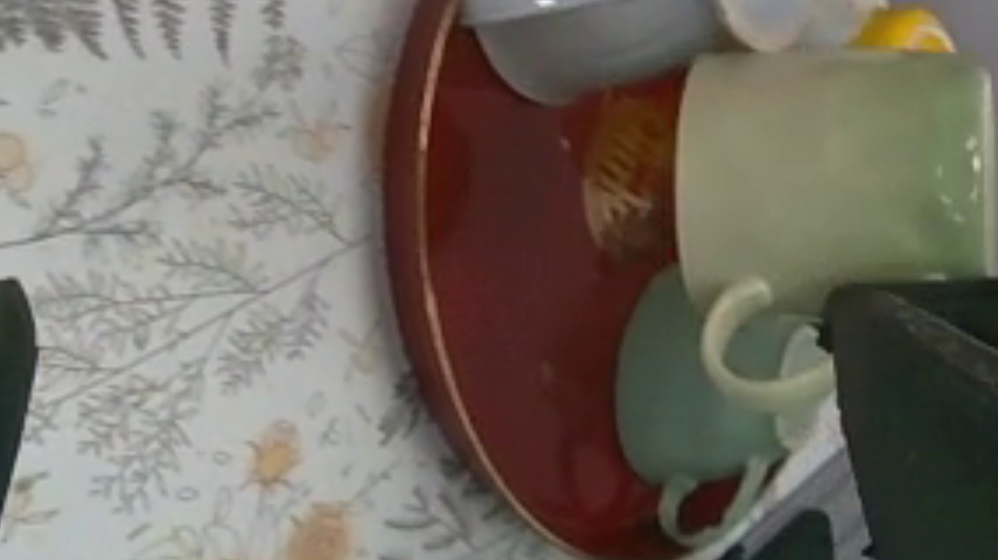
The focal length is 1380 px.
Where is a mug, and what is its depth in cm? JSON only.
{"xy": [824, 169], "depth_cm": 39.9}
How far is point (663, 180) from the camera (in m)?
0.581
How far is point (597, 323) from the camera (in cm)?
55.0
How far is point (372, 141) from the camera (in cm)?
46.4
